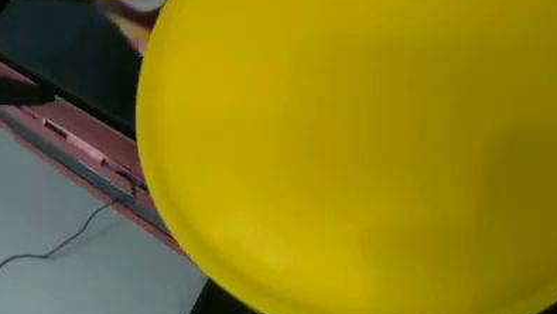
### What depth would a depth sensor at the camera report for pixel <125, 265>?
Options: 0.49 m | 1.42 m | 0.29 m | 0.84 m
1.42 m

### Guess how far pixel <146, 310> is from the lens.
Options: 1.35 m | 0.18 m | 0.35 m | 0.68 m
1.35 m

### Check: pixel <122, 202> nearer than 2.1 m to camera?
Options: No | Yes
Yes

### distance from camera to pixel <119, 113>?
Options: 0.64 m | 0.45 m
0.45 m

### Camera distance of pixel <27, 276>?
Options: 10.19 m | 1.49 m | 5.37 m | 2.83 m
1.49 m

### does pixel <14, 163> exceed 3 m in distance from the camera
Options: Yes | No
No

